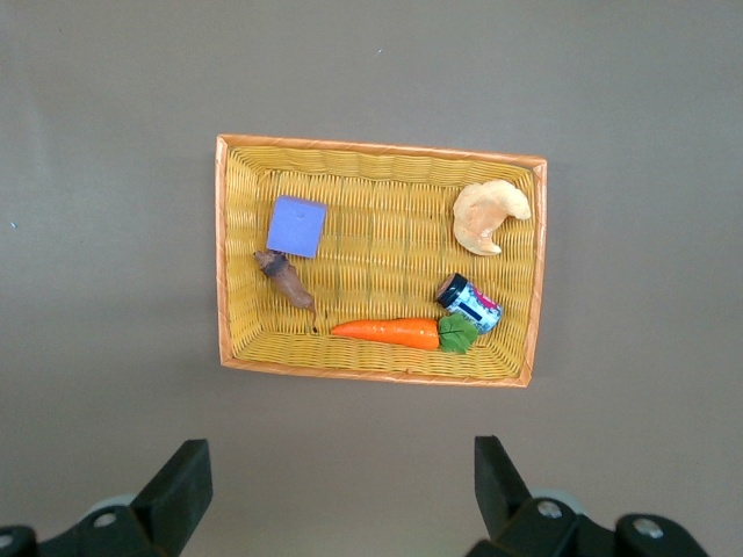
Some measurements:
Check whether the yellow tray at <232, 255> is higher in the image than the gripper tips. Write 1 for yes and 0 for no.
1
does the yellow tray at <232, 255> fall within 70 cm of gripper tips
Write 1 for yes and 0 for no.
1
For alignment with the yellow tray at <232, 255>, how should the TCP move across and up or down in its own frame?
left 15.9 cm, then up 4.5 cm
